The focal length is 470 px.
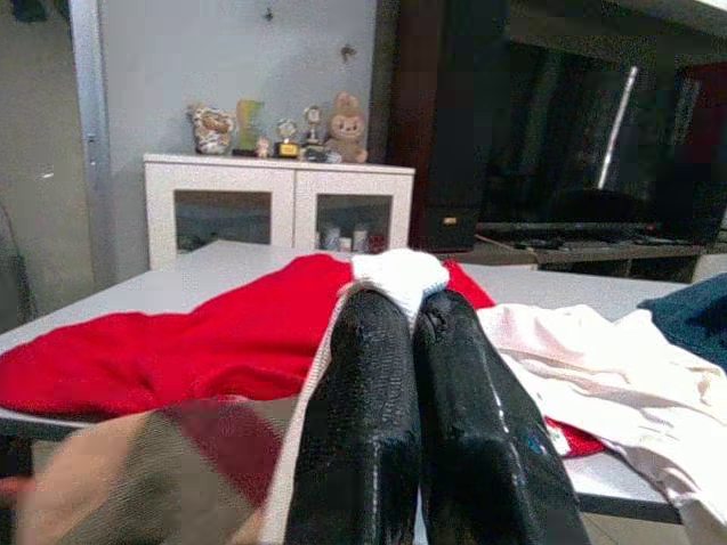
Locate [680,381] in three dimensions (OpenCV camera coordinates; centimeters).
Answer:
(28.4, 9.8, 40.4)

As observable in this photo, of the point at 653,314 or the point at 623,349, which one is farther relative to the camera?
the point at 653,314

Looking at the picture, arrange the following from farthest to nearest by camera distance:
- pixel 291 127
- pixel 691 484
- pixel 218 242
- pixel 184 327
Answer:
pixel 291 127
pixel 218 242
pixel 184 327
pixel 691 484

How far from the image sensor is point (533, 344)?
44.8 cm

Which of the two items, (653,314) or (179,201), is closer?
(653,314)

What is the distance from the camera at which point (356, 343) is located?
0.232ft

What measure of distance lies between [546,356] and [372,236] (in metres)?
1.052

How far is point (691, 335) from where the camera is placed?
593 mm

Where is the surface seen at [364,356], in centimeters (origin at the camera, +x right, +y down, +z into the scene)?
(0.0, 1.2, 6.8)

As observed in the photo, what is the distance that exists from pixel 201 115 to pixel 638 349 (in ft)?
4.427

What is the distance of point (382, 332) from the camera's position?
73mm

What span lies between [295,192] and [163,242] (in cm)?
36.3

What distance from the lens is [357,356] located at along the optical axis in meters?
0.068

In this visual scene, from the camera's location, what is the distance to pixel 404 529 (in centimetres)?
6.0

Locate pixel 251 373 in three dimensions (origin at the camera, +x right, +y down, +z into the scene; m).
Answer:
(-0.097, 0.088, 0.398)

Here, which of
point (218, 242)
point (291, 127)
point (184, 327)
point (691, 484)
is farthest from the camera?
point (291, 127)

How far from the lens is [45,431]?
14.70 inches

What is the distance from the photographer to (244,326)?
1.775 ft

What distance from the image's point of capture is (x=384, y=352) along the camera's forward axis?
0.068m

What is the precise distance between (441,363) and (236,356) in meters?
0.442

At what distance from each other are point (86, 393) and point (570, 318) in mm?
457

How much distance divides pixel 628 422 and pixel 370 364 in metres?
0.399

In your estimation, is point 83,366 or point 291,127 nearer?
point 83,366
